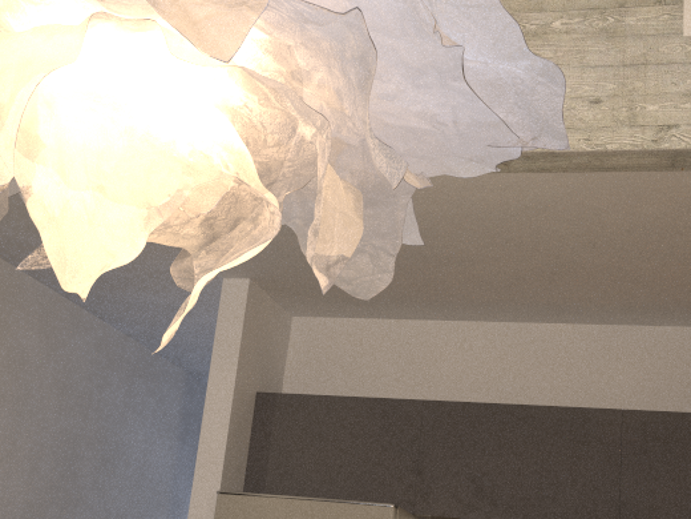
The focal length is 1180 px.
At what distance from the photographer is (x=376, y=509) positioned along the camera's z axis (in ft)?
16.6

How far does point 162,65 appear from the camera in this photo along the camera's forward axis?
1.50 m

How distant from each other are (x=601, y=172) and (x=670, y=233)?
635 mm

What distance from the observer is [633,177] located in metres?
4.04

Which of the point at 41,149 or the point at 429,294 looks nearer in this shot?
the point at 41,149

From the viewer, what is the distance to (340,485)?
18.0 ft

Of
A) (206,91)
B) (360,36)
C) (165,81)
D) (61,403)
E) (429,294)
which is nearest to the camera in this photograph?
(360,36)

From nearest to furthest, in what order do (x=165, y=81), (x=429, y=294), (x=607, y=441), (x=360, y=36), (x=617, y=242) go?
(x=360, y=36), (x=165, y=81), (x=617, y=242), (x=607, y=441), (x=429, y=294)

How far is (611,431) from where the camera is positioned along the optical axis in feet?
17.2

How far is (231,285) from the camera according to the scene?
5679 mm

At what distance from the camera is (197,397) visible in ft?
26.3

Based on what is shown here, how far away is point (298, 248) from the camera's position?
5.15m

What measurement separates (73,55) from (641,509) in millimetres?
4278

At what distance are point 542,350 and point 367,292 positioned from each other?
160 inches

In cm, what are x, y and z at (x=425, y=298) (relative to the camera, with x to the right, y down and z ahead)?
(39, 19, 566)

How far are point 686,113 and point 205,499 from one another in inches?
110

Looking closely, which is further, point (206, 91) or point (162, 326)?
point (162, 326)

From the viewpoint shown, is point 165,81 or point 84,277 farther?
point 165,81

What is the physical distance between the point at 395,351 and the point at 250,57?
15.0 feet

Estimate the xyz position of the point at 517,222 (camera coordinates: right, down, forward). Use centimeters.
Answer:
(67, -14, 457)

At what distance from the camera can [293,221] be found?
6.27 feet

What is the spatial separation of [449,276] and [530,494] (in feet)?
3.36

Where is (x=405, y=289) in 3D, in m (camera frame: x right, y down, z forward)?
(0.28, 0.14, 5.56)
